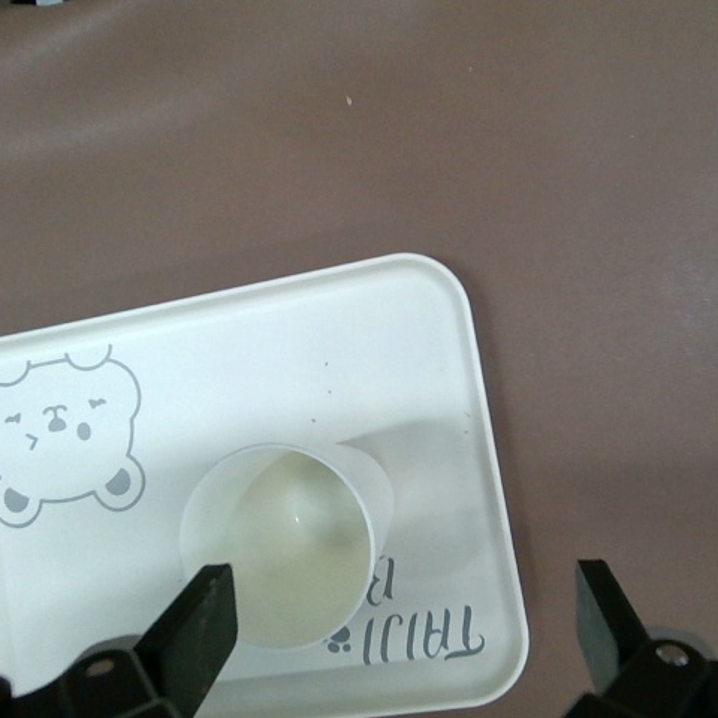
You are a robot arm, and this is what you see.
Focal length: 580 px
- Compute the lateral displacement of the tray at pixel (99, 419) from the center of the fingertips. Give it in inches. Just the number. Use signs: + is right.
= -6.9
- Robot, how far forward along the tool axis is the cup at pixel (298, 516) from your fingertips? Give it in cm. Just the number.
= 13.1
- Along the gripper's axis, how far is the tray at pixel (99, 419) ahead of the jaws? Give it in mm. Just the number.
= 152
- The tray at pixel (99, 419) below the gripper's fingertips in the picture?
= No
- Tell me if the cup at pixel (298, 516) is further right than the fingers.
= No
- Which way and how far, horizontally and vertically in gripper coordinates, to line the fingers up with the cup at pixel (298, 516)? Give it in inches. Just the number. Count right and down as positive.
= (-2.5, 1.4)
